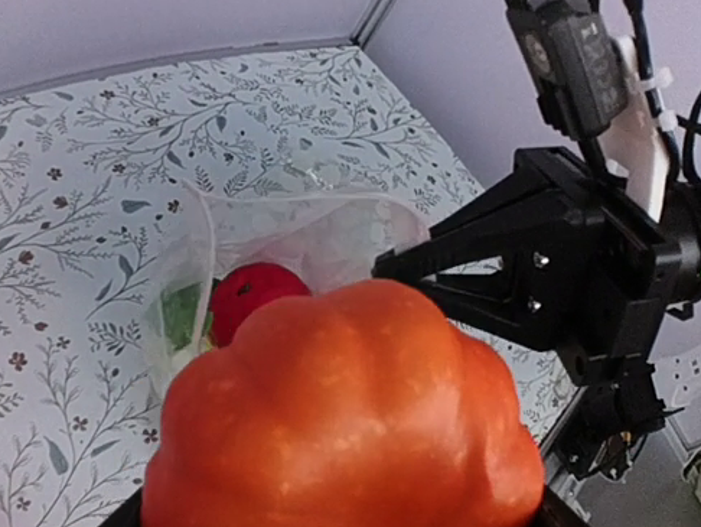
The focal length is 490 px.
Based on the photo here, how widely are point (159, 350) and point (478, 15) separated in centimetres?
71.5

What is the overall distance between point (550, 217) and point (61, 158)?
0.51 metres

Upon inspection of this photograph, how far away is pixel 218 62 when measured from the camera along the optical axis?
67.1 centimetres

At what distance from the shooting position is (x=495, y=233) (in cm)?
17.4

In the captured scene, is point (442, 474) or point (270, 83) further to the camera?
point (270, 83)

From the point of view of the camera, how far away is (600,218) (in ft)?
0.54

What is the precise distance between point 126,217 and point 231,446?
471 mm

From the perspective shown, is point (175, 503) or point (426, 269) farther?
point (426, 269)

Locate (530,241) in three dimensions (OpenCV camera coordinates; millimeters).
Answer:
(65, -8, 171)

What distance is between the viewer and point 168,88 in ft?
1.96

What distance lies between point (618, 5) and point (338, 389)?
0.76 m

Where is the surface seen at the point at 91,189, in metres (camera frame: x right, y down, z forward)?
(-0.277, -0.079, 0.474)

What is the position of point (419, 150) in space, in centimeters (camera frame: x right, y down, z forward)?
(11.1, -18.1, 77.3)

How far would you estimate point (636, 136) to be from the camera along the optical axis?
0.16 meters

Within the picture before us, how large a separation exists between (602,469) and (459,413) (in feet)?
2.21

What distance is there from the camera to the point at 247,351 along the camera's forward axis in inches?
3.06

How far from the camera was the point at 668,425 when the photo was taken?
722 millimetres

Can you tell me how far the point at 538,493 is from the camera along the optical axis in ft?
0.26

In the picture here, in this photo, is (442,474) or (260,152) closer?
(442,474)

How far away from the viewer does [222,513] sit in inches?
2.59

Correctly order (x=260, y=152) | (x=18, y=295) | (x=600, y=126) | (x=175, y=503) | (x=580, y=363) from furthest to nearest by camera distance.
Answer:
(x=260, y=152) > (x=18, y=295) > (x=580, y=363) > (x=600, y=126) > (x=175, y=503)

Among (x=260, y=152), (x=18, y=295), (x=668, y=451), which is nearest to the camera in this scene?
(x=18, y=295)
